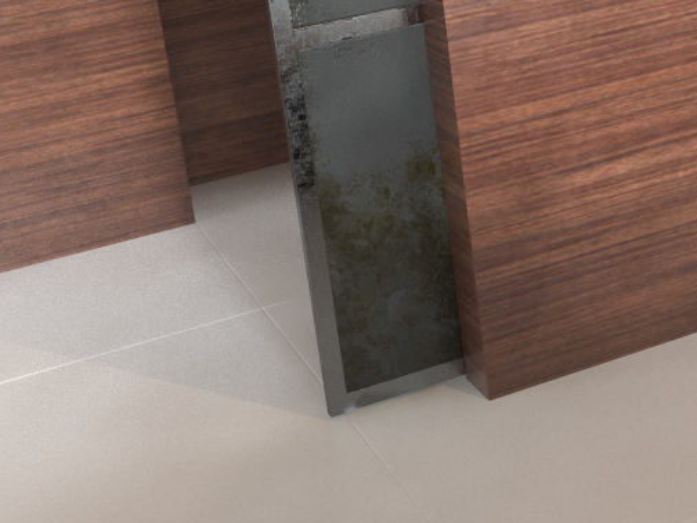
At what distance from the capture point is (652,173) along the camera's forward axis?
7.29 feet

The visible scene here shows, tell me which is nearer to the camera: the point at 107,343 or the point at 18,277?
the point at 107,343

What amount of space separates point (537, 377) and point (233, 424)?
1.83 ft

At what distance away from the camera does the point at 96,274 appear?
303 cm

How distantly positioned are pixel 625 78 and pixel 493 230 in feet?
1.17

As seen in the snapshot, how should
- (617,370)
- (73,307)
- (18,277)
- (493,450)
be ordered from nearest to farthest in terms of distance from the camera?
(493,450) → (617,370) → (73,307) → (18,277)

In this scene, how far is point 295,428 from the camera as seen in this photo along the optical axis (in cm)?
226

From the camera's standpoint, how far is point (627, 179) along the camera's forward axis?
2.21 m

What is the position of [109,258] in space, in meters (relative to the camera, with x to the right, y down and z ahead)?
(-0.60, -0.01, 3.11)

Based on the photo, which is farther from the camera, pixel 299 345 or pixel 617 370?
pixel 299 345

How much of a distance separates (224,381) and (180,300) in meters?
0.42

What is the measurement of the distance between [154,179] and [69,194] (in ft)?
0.71

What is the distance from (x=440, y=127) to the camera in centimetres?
212

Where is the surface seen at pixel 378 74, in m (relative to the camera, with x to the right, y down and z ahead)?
(0.05, -0.32, 2.07)

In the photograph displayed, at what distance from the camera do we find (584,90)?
2114mm

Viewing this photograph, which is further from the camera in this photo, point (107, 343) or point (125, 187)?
point (125, 187)

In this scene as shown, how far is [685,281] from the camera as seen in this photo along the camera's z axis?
233cm

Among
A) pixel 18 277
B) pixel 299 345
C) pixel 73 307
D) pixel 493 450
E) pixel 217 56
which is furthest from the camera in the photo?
pixel 217 56

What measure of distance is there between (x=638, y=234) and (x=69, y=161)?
1.50 meters

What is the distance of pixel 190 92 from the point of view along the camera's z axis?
3440 mm

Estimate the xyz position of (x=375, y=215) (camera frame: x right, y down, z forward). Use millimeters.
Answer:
(47, -82, 2156)

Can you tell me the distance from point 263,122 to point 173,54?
13.4 inches

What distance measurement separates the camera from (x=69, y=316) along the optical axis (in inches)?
111
